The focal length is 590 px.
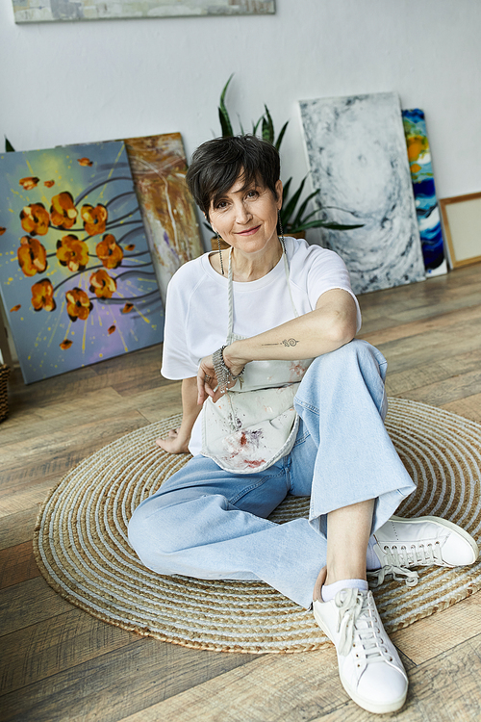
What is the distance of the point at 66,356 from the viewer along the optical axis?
2934 mm

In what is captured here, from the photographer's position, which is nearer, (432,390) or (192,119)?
(432,390)

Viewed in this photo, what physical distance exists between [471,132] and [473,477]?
138 inches

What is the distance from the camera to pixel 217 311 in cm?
139

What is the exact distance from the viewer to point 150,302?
126 inches

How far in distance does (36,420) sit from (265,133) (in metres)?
2.05

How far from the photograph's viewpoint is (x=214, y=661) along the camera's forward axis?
3.37 ft

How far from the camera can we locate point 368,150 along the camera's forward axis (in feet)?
12.3

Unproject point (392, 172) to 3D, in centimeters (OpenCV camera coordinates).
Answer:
(98, -122, 381)

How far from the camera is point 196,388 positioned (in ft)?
5.04

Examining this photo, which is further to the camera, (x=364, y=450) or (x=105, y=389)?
(x=105, y=389)

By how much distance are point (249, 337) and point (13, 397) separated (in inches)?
67.1

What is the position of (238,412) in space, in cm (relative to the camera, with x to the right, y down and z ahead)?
(-1, 12, 140)

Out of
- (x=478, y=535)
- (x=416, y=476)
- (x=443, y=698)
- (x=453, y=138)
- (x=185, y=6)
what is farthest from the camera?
(x=453, y=138)

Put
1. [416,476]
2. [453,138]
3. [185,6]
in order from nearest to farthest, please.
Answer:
[416,476], [185,6], [453,138]

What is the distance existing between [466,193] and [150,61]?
2.43 m

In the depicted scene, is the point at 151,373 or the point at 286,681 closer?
the point at 286,681

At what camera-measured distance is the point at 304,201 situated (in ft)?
11.6

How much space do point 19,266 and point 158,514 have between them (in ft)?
6.40

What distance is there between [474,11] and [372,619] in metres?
4.48

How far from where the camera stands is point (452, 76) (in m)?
4.10

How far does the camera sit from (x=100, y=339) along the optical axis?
304 cm

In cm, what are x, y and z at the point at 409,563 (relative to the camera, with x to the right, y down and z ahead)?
(34, 41, 118)
